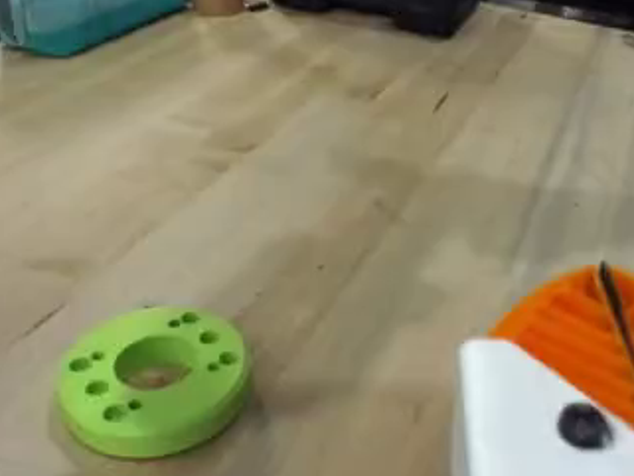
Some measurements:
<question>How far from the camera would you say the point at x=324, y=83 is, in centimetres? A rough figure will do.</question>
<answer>70 centimetres</answer>
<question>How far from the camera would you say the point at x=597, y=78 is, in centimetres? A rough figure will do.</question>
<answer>73 centimetres</answer>
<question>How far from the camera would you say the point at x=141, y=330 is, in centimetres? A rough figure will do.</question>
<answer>38 centimetres</answer>
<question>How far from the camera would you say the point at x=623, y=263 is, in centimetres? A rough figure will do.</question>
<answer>47 centimetres</answer>
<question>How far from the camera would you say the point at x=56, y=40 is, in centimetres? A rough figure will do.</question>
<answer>71 centimetres</answer>
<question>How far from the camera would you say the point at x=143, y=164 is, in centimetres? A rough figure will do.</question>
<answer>56 centimetres</answer>
